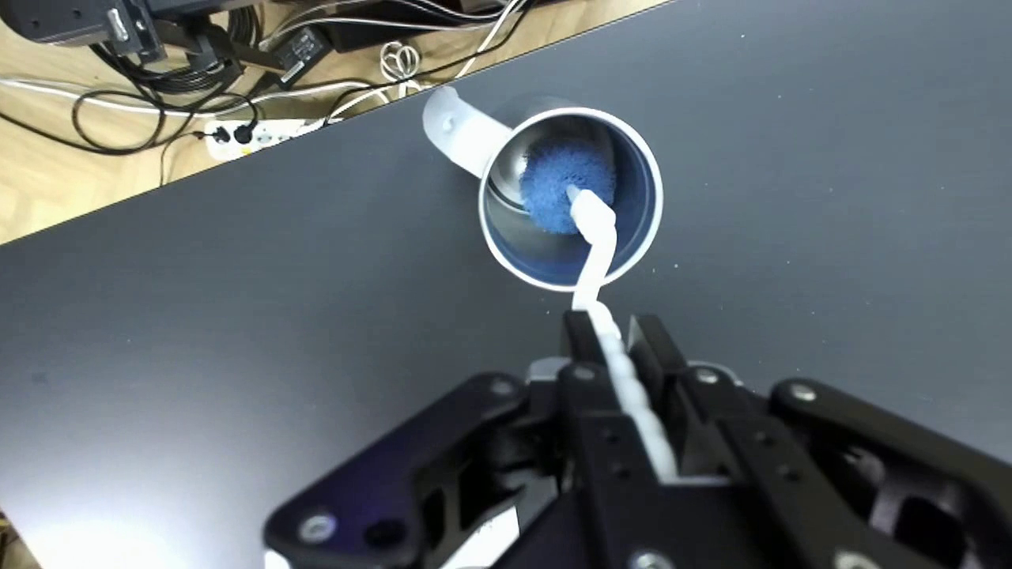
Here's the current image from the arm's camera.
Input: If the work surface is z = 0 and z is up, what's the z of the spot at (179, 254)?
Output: about 0.000 meters
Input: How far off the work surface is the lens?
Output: about 0.495 meters
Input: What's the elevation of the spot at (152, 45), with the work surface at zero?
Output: about 0.069 meters
